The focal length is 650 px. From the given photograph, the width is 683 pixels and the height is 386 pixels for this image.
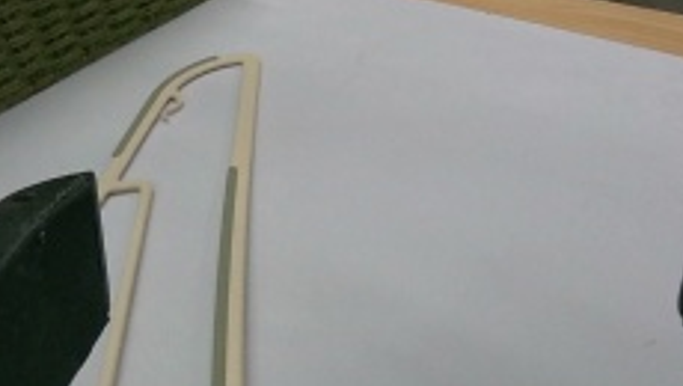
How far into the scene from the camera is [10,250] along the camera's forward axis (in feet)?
0.232

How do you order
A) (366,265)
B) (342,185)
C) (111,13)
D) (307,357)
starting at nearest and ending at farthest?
1. (307,357)
2. (366,265)
3. (342,185)
4. (111,13)

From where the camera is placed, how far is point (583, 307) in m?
0.273

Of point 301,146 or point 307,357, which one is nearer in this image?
point 307,357

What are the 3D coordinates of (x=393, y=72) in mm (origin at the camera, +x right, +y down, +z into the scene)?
(34, -80, 426)

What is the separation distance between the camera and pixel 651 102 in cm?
37.0

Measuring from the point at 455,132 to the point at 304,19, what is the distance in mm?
186

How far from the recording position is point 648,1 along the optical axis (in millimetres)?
1659

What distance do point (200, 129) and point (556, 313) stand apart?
0.238 metres

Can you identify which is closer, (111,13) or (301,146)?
(301,146)

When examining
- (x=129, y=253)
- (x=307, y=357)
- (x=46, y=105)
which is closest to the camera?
(x=307, y=357)

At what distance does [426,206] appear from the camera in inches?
12.93

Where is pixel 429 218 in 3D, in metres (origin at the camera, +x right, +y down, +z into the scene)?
(0.043, 0.012, 0.321)

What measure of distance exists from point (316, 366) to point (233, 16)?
0.338 meters

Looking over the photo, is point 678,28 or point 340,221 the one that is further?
point 678,28

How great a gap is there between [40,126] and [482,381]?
1.071 ft

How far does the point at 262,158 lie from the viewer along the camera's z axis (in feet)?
1.222

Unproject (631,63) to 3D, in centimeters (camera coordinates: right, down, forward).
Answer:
(18.1, -8.1, 40.1)

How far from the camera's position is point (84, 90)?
0.451 meters

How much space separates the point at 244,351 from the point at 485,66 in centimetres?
24.6

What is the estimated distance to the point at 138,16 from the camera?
49.5 cm

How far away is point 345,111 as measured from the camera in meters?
0.399

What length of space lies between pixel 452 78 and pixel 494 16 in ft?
0.294
